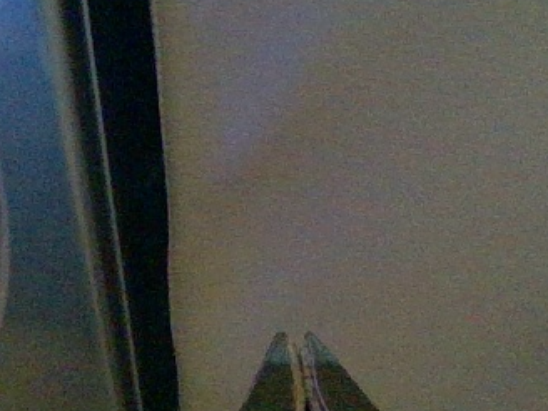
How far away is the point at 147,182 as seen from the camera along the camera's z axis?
31.8 cm

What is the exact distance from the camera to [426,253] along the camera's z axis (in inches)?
12.45

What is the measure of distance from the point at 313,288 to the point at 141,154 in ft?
0.350

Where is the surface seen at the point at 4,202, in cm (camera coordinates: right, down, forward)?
(-12.2, -0.1, 29.2)

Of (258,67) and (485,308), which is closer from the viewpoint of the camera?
(258,67)

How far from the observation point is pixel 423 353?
35.0 centimetres

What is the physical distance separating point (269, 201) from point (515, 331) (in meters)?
0.142

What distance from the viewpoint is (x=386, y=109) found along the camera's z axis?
0.913 ft

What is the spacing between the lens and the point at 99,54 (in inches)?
10.70

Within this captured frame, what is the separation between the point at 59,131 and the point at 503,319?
9.04 inches

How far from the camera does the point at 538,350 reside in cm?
34.7

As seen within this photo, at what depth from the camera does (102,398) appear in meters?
0.355

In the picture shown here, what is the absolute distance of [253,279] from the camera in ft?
1.095

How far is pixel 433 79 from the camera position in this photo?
27.1 centimetres

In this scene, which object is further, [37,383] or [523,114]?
[37,383]

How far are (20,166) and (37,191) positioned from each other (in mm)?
14

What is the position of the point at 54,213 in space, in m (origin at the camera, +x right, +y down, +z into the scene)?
(-0.099, 0.003, 0.293)

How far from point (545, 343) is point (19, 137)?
0.271 m

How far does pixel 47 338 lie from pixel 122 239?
0.068m

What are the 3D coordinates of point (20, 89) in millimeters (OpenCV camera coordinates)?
(-102, -47, 261)
